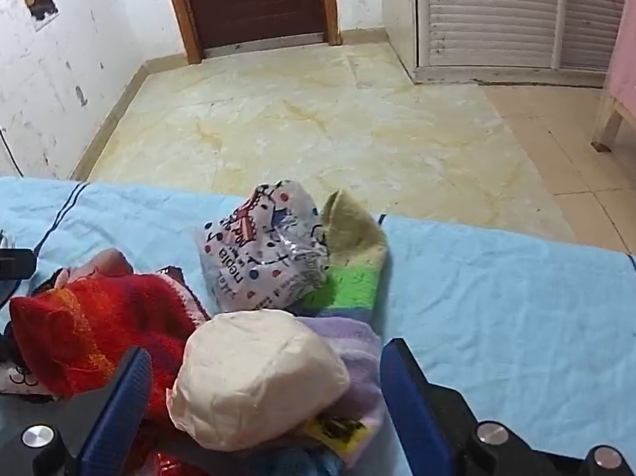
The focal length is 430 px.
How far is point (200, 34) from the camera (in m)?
2.281
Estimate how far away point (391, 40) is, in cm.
207.9
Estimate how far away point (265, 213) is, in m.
0.193
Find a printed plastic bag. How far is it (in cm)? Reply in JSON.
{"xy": [265, 255], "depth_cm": 18.5}
